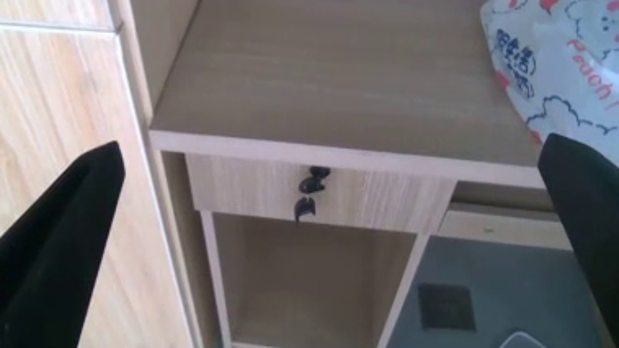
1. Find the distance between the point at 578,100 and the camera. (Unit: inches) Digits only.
19.2
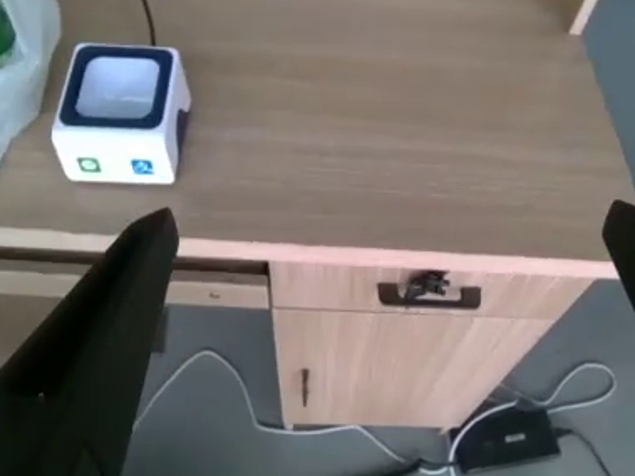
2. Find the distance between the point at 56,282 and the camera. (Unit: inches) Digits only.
22.5
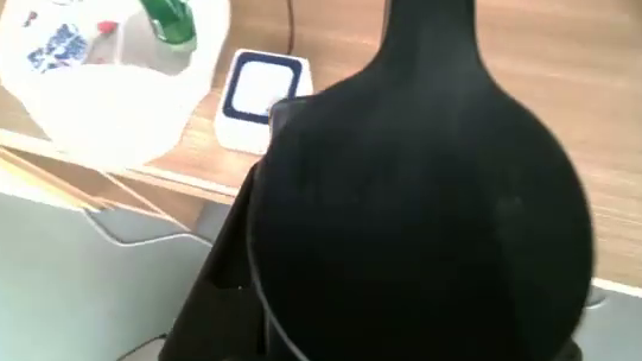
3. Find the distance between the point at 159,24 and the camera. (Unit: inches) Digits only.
19.3
